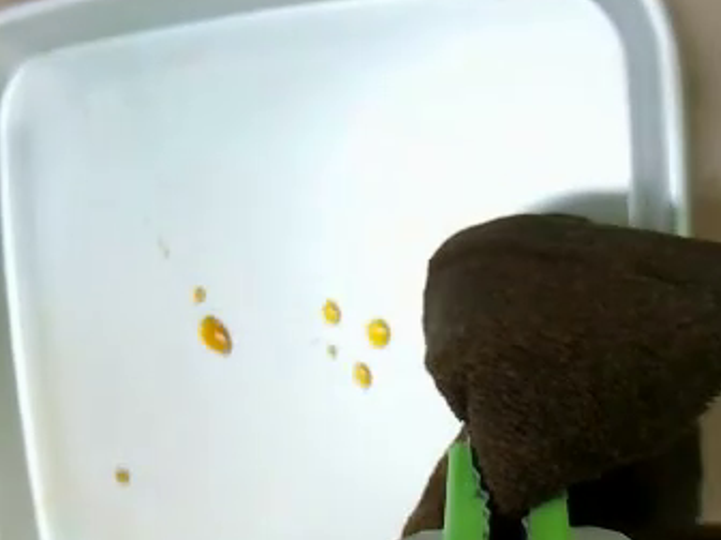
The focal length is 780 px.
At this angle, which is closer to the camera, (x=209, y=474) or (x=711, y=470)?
(x=711, y=470)

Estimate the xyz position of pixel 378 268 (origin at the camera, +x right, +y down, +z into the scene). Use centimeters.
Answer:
(0.6, 0.0, 26.7)

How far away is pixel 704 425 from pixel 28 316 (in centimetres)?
27.9

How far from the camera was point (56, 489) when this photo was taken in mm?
336

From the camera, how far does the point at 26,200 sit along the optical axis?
1.062 feet

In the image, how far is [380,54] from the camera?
25.8 centimetres

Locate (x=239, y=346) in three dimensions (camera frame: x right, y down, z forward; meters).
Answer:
(-0.046, 0.029, 0.291)

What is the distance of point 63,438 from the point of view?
1.085 feet

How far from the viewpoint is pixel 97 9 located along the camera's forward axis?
28.1 centimetres

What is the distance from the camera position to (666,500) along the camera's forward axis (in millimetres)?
128

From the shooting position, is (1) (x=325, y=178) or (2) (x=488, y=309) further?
(1) (x=325, y=178)

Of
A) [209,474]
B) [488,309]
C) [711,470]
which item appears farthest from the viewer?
[209,474]

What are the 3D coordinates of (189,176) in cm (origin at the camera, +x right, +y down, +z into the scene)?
(-6.5, -3.5, 29.1)

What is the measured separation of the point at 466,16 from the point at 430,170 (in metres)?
0.05

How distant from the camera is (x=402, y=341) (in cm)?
26.7

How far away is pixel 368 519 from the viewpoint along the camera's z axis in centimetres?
27.9

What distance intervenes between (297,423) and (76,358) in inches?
4.23

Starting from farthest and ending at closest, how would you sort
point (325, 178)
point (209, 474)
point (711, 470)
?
point (209, 474), point (325, 178), point (711, 470)

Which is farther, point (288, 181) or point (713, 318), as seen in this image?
point (288, 181)

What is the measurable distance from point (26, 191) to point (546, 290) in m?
0.26

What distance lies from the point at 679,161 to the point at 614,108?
0.108ft

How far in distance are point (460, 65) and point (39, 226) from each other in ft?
0.63

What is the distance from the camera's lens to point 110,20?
287mm
